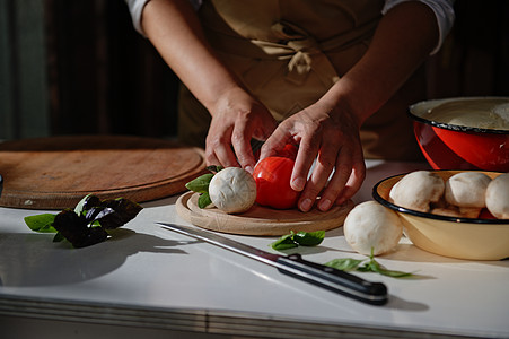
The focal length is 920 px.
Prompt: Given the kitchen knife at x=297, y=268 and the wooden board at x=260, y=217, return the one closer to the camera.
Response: The nearer one is the kitchen knife.

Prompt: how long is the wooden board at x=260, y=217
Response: Roughly 21.0 cm.

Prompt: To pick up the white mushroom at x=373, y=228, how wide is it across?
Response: I'd say 6.7 cm.

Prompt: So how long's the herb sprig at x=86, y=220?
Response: Somewhere around 13.4 cm.

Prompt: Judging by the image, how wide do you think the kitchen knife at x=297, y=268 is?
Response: Close to 2.5 cm.

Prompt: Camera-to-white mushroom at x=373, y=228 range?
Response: About 106.1 cm from the camera.

